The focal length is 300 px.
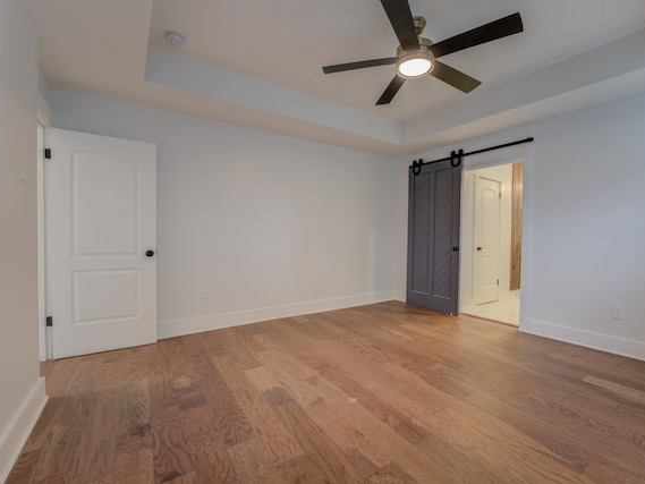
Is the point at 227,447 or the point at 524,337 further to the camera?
the point at 524,337

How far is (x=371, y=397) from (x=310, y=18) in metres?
2.74

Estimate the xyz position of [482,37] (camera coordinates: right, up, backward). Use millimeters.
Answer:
(1021, 1298, -1894)

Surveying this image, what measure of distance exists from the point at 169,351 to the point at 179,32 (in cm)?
274

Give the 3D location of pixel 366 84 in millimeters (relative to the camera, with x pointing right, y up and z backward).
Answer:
(467, 1634, -3142)

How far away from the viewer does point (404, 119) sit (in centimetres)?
408

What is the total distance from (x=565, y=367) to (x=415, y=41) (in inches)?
112

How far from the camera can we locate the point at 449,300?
4215 mm

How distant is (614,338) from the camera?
2782 mm

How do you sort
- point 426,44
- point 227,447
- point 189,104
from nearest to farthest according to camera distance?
point 227,447
point 426,44
point 189,104

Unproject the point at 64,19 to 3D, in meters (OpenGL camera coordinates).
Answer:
(-1.57, 1.36, -1.93)

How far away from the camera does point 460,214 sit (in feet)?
13.5

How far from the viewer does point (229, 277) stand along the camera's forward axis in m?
3.70

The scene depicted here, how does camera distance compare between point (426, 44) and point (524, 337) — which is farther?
point (524, 337)

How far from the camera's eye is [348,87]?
127 inches

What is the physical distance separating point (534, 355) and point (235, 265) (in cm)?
327

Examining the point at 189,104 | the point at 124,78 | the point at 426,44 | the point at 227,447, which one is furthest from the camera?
the point at 189,104

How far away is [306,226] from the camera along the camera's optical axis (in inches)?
166

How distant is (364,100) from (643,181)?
2799mm

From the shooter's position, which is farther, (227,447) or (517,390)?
(517,390)

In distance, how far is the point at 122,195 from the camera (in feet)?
9.74

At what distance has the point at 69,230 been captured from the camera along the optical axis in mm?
2794

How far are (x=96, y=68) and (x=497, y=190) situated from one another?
518 cm
